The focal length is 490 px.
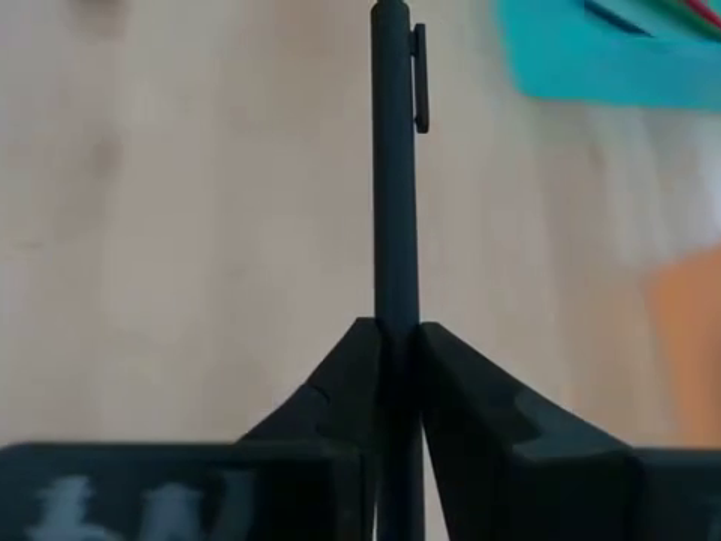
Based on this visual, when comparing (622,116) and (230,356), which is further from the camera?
(622,116)

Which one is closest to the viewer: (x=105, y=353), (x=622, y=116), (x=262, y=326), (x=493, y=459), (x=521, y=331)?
(x=493, y=459)

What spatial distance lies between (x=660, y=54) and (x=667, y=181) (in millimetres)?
88

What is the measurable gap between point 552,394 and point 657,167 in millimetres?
183

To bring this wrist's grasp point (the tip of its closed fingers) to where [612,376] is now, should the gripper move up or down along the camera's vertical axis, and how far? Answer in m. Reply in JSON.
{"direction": "down", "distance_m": 0.041}

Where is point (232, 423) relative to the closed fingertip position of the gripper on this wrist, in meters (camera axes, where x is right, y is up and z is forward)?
(-0.062, -0.048, 0.101)

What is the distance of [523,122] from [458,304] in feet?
0.43

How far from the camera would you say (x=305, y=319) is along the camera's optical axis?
0.762ft

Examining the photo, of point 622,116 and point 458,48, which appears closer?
point 458,48

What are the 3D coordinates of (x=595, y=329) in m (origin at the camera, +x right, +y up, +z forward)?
(0.134, -0.034, 0.284)

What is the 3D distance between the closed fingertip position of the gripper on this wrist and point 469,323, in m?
0.16

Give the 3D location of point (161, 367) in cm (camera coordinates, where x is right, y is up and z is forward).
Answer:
(-8.6, -4.2, 20.7)

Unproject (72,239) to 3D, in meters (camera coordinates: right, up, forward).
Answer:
(-0.127, 0.014, 0.209)

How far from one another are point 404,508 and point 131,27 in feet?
0.85

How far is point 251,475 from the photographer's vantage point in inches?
1.35

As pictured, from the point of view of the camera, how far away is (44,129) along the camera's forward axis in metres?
0.22

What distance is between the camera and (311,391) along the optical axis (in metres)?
0.07

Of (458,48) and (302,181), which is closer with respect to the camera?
(302,181)

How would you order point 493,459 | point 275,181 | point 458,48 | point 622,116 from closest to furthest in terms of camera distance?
point 493,459
point 275,181
point 458,48
point 622,116

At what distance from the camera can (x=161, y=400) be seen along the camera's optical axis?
0.20 meters

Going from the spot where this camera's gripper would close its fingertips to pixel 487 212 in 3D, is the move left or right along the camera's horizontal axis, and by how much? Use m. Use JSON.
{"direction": "right", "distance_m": 0.066}

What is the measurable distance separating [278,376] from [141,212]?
9.8 centimetres

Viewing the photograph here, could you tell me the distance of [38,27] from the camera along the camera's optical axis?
22.8cm

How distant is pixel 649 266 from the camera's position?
1.016ft

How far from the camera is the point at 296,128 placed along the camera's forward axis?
25.8 centimetres

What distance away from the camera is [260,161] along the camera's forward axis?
9.71 inches

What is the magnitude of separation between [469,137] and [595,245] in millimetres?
101
